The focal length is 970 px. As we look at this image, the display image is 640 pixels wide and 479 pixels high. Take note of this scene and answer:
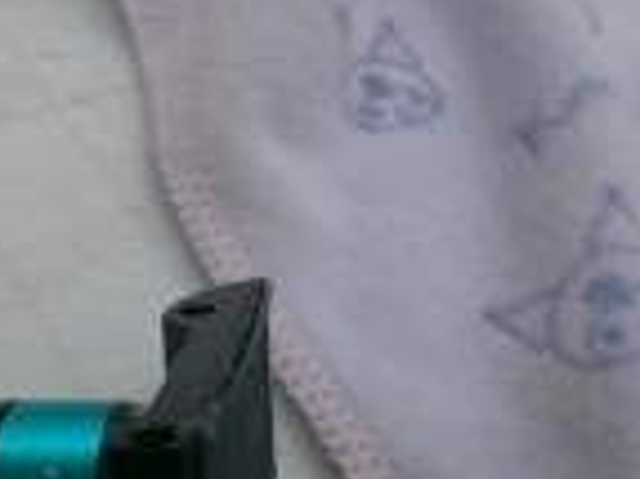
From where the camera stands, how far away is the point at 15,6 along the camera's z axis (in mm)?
165

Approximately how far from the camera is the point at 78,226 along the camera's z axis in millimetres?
139

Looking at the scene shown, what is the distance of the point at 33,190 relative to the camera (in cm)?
14.1

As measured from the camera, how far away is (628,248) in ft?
0.481

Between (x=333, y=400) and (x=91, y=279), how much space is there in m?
0.041

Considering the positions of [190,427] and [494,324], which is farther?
[494,324]

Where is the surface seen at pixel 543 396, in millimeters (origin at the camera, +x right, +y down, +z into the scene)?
(29, 20, 122)

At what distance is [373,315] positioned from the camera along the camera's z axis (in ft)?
0.419

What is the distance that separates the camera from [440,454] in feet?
0.359

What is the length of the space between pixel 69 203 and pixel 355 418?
0.056 meters

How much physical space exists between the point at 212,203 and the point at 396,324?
3.1 centimetres

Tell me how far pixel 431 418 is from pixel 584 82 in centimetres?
8.1

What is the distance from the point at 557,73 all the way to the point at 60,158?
8.5cm

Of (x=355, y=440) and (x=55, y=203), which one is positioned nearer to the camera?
(x=355, y=440)

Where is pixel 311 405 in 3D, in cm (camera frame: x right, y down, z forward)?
(-0.1, 1.9, 11.1)

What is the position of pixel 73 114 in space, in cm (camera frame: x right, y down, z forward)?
(-3.7, -1.9, 15.2)

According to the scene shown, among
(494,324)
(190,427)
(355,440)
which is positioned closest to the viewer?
(190,427)

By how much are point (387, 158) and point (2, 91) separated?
0.060 meters

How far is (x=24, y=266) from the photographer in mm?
132

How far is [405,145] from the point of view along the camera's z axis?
162 mm

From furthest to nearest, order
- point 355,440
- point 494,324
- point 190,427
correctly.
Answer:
point 494,324 → point 355,440 → point 190,427

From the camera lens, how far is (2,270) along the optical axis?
0.131 metres
